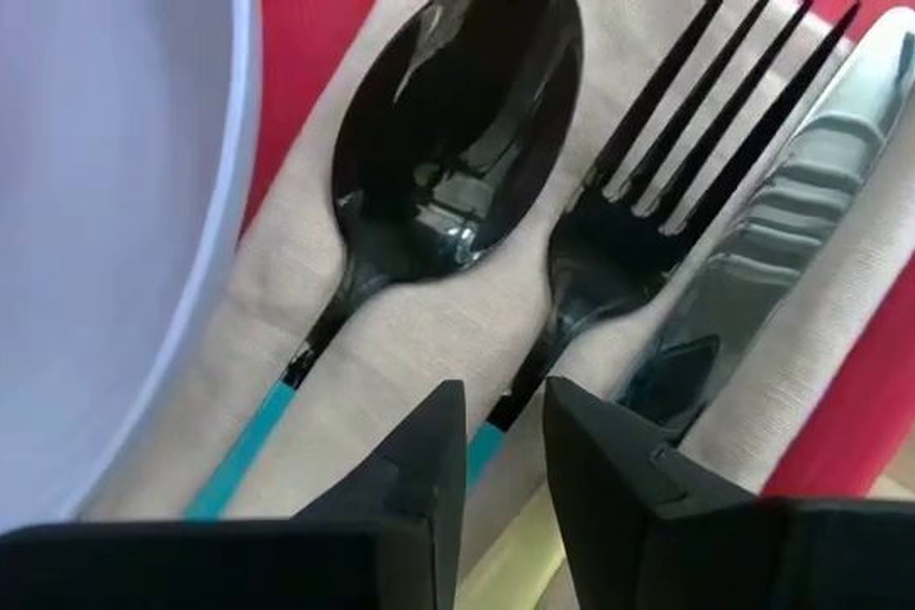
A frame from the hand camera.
the fork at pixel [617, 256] distance along gripper axis - 1 cm
L/R of the fork w.r.t. gripper - Right
hand lateral shift for the spoon at pixel [456, 124] - Left: 1 cm
the tan napkin at pixel [441, 331] separation from fingertips - 2 cm
fingers to the spoon at pixel [456, 124] forward along the tool axis - 2 cm
